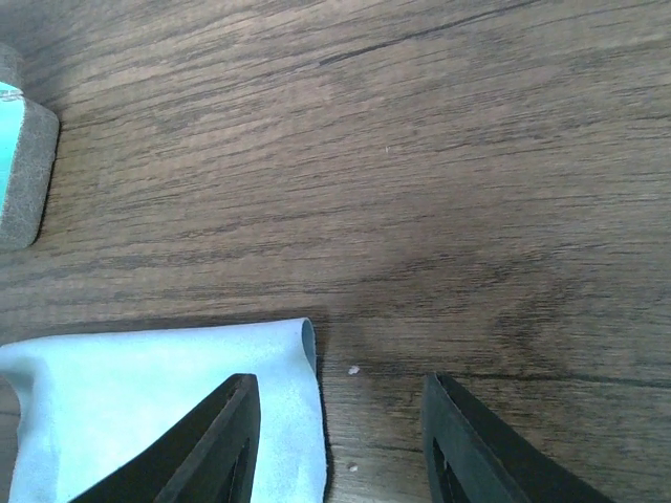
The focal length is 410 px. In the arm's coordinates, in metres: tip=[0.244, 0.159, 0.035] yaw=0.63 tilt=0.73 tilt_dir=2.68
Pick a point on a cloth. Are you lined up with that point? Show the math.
Cloth: at (101, 395)
Spot straight below the gripper: (371, 386)
Offset right in the picture ≈ -0.105 m
Offset up in the picture ≈ -0.008 m
Picture right, in the arm's axes = (cos(yaw), sin(yaw)) = (cos(0.63), sin(0.63)) = (0.808, 0.589)
Picture up, in the arm's axes = (-sin(yaw), cos(yaw)) = (-0.589, 0.808)
Move = offset right × picture right + offset up × picture up = -0.105 × (0.808, 0.589) + (-0.008) × (-0.589, 0.808) = (-0.080, -0.068) m
New position = tip + move = (0.244, 0.159) + (-0.080, -0.068) = (0.164, 0.091) m
Distance to move = √((-0.080)² + (-0.068)²) = 0.105 m
Lined up (within 0.02 m)? 0.105 ≥ 0.02, so no
